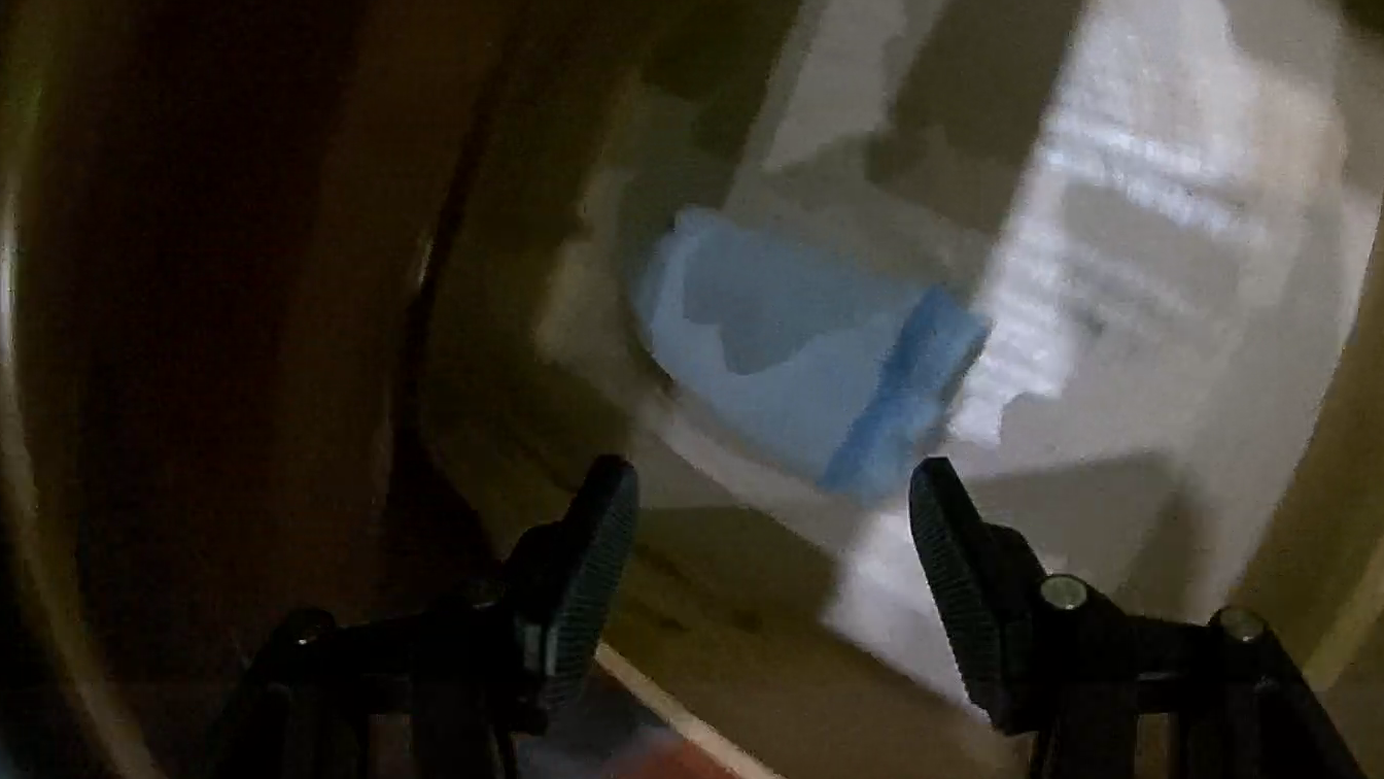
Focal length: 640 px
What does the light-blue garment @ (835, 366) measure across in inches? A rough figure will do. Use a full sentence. The true width of the light-blue garment @ (835, 366) is 2 inches.
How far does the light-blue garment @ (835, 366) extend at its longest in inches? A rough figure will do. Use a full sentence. The real-world length of the light-blue garment @ (835, 366) comes to approximately 4 inches.
